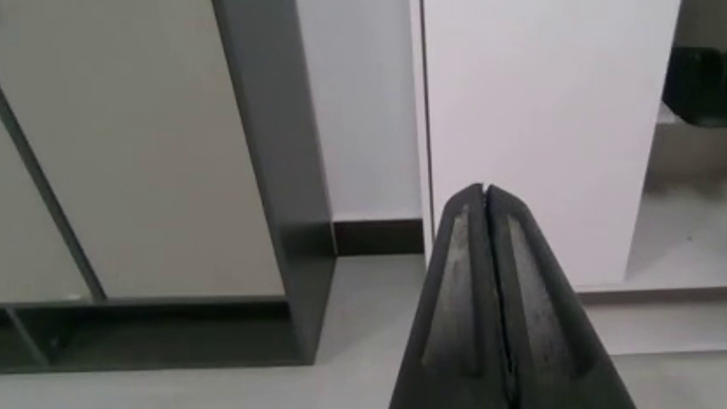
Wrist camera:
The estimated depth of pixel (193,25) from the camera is 53.0 cm.
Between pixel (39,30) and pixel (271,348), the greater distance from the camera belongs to pixel (271,348).
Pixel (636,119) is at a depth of 53.3 cm.
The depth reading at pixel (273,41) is 65.7 cm.
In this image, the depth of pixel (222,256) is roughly 67.2 cm.
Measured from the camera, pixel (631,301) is 74.6 cm away.
